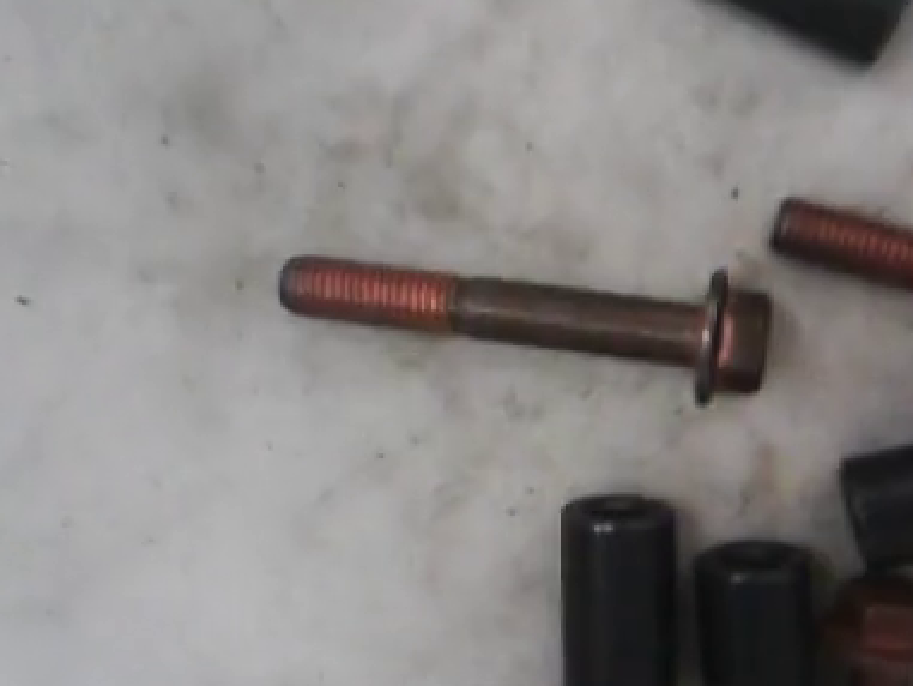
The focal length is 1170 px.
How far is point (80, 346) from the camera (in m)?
0.19
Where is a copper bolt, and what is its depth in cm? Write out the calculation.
Location: (717, 337)
Edges: (375, 324), (768, 339)
Span in pixels = sqrt((768 - 375)^2 + (339 - 324)^2) = 393 px
Real span: about 5.9 cm
Depth = focal length * real span / span in pixels = 1170 * 5.9 / 393 = 17.6 cm
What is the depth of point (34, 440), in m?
0.19
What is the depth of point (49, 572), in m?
0.20
